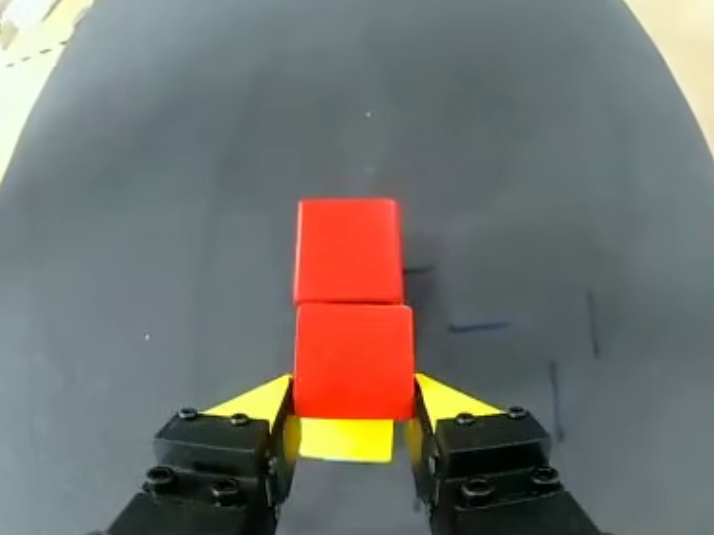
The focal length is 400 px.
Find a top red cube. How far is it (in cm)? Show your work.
Pixel: (348, 238)
Opposite edges: (297, 251), (399, 251)
Size in the image = 399 - 297 = 102 px
Physical size ≈ 2.8 cm
Depth = focal length * physical size / size in the image = 400 * 2.8 / 102 = 11.0 cm
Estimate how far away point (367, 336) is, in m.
0.100
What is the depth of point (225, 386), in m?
0.205
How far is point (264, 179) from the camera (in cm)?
25.7
